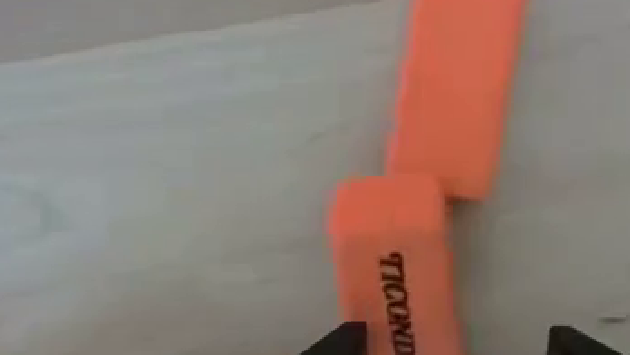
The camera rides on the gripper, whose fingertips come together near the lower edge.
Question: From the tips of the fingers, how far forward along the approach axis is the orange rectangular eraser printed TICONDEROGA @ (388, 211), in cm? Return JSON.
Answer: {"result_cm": 0.6}

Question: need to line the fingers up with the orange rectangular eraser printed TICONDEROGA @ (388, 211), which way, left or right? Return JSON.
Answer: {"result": "left"}

